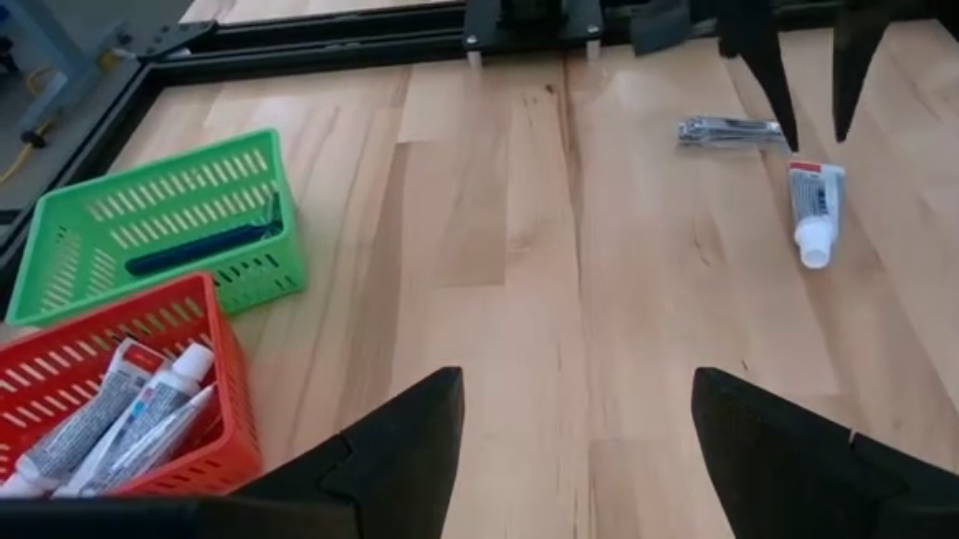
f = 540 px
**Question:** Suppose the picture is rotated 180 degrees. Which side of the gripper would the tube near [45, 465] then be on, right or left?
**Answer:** right

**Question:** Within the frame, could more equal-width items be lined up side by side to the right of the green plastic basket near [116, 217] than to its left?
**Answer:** yes

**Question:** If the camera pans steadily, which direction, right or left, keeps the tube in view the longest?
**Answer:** left

